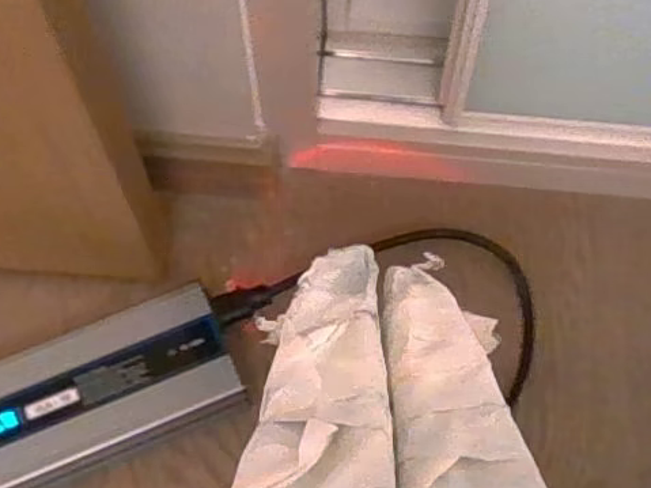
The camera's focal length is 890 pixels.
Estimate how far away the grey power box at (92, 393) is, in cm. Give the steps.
True size ≈ 10.8 cm
Edges: (68, 334), (118, 456)
Size in the image = √((118 − 68)² + (456 − 334)²) = 132 px
Depth = focal length × true size / size in the image = 890 × 10.8 / 132 = 72.8 cm
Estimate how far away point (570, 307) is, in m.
0.772
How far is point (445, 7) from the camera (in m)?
0.790
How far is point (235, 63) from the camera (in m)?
0.676
